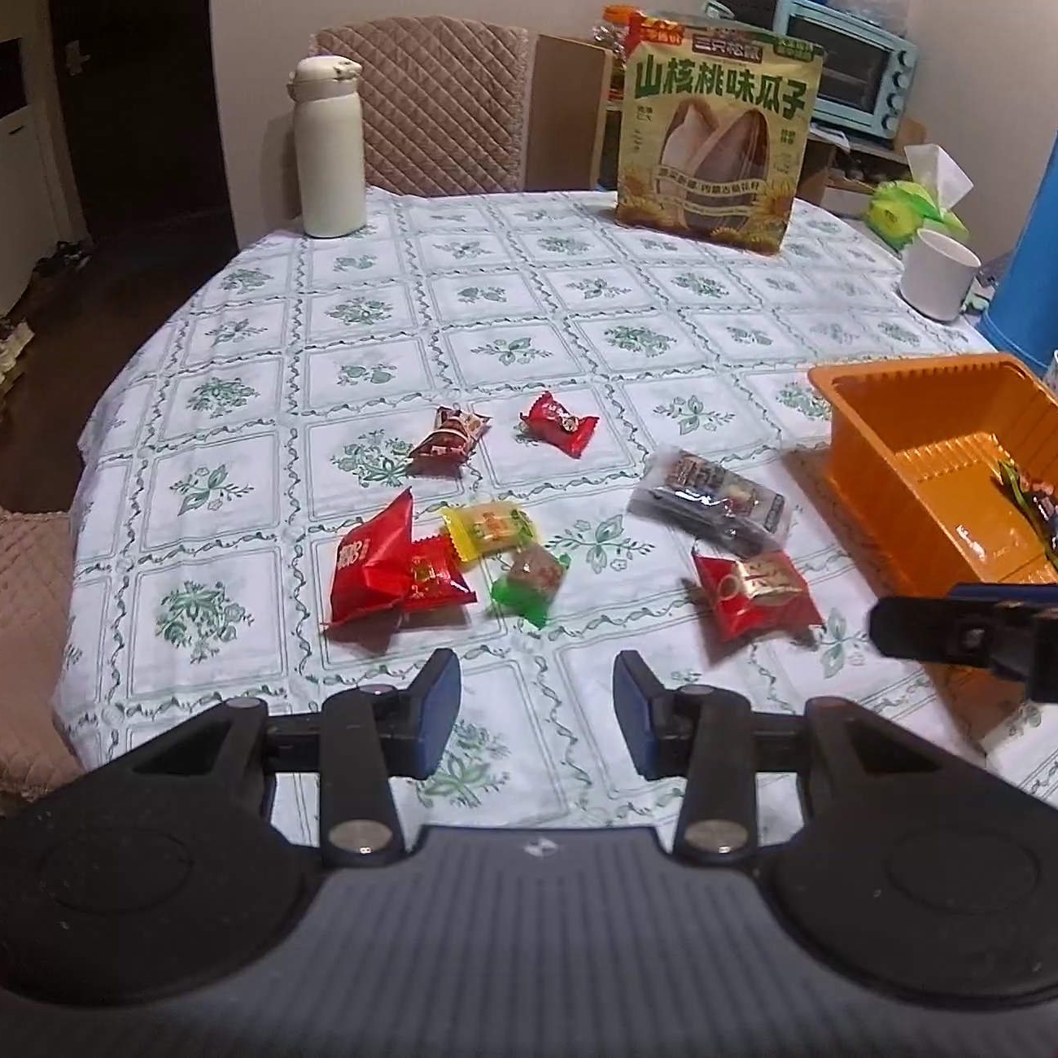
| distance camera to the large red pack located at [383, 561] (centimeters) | 25.5 |
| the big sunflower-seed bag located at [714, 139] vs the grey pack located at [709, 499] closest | grey pack |
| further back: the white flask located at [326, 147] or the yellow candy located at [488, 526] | white flask |
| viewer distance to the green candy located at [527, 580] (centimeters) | 26.5 |
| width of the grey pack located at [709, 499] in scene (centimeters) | 4.1 |
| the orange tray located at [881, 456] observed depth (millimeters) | 275 |
